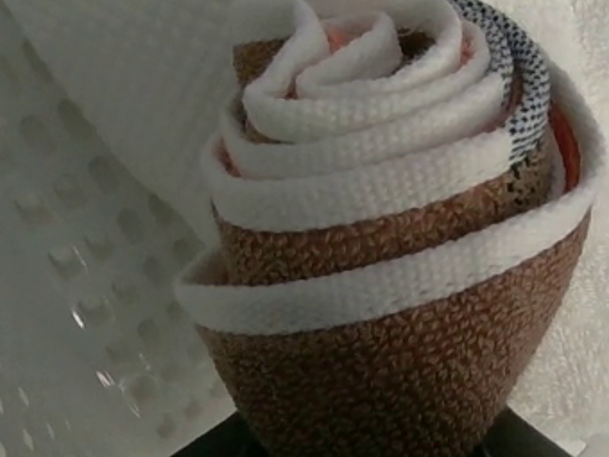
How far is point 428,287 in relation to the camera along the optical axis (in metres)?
0.077

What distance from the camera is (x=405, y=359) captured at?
7.9 centimetres

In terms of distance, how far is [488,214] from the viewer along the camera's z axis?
8.0cm

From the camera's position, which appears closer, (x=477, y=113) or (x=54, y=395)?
(x=477, y=113)

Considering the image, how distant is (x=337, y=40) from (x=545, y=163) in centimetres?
3.1

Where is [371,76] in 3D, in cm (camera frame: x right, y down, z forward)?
(0.8, -1.9, 8.7)

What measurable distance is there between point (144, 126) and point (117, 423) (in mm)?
100

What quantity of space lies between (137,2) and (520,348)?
0.100m

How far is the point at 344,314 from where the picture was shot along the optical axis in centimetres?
7.7

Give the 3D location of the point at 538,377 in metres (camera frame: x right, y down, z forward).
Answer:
(0.059, 0.038, 0.170)

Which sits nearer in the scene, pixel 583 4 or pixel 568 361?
pixel 583 4

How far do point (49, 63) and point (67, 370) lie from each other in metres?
0.085

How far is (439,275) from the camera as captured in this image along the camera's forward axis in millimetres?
77

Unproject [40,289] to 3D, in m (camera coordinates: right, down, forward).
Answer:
(-0.067, 0.016, 0.194)

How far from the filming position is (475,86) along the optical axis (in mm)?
82

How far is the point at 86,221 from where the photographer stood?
19.6 cm

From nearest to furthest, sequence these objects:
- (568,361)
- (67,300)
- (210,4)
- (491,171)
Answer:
(491,171) → (210,4) → (568,361) → (67,300)

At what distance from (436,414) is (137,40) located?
10.0cm

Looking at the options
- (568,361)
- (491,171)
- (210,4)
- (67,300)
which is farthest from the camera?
(67,300)

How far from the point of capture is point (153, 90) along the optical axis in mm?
153

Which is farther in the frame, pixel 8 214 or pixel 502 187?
pixel 8 214

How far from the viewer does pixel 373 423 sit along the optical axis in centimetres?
8.3

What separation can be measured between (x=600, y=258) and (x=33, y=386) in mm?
153
